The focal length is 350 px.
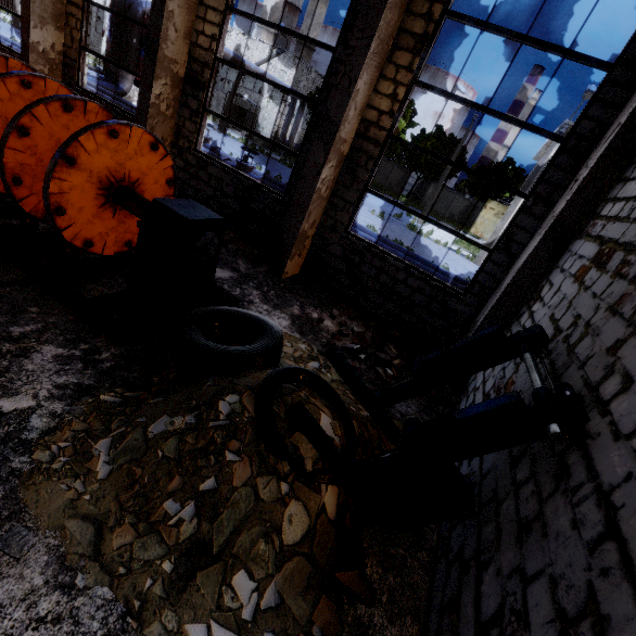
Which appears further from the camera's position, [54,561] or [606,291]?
[606,291]

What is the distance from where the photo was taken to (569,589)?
1.75 m

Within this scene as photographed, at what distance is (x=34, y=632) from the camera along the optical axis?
212 centimetres

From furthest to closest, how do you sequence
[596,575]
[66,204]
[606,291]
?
[66,204] → [606,291] → [596,575]

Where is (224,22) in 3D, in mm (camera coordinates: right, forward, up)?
(-2037, 7464, 6439)

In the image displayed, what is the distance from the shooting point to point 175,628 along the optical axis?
7.64 feet

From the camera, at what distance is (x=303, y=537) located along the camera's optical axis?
2911 millimetres

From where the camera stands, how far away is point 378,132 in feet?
22.1

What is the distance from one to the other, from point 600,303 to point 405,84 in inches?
209

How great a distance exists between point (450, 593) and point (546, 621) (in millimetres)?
1201

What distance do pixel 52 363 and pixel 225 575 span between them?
2752 mm

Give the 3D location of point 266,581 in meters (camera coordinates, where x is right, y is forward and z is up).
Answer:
(-0.39, 2.66, -1.98)

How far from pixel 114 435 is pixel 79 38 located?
11498 mm

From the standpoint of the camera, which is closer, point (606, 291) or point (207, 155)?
point (606, 291)

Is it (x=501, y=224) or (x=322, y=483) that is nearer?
(x=322, y=483)

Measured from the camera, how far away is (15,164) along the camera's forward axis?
179 inches

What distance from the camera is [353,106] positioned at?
20.5 ft

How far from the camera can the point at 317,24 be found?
46114mm

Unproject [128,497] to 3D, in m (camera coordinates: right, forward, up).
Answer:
(-1.53, 2.86, -1.45)

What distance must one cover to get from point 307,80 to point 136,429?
126 feet

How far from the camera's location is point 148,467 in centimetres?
296

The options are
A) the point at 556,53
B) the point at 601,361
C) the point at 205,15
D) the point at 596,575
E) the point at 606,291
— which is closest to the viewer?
the point at 596,575

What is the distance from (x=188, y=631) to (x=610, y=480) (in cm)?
276
